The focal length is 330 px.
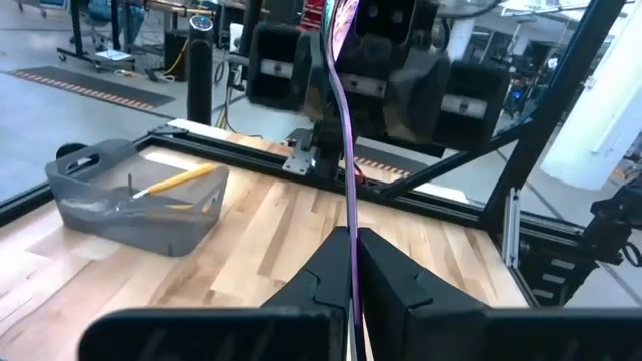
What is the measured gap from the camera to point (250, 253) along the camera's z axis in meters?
0.458

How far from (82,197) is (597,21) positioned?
30.02 inches

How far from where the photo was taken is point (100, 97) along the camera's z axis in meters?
3.096

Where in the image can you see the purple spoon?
[345,110]

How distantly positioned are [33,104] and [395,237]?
11.001ft

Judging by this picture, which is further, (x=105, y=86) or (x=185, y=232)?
(x=105, y=86)

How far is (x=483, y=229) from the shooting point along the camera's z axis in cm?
67.2

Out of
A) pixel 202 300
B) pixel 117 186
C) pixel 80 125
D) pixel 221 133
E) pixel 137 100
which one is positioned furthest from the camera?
pixel 137 100

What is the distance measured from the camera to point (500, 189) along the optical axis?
63.5cm

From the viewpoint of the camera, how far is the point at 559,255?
66.2 centimetres

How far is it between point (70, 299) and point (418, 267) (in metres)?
0.398

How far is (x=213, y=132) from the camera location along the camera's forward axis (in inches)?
30.79

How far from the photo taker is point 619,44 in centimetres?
300.3

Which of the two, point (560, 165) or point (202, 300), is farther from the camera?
point (560, 165)

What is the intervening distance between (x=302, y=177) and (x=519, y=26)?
449.8cm

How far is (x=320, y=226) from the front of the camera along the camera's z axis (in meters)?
0.556

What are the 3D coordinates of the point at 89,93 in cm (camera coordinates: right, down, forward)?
(-226.5, -86.7, 311.0)

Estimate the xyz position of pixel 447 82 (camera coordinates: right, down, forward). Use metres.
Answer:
(0.085, -0.069, 0.222)
